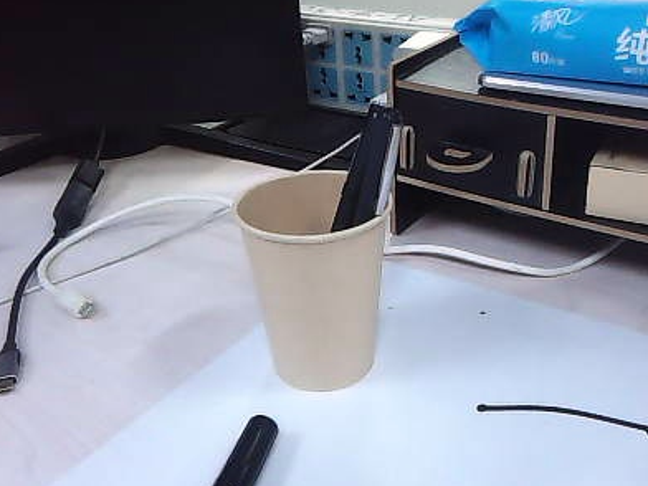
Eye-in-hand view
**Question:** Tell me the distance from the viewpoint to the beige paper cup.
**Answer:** About 33.7 centimetres.

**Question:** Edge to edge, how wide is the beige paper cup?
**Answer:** About 6.0 centimetres.

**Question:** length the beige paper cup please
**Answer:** About 10.9 centimetres.

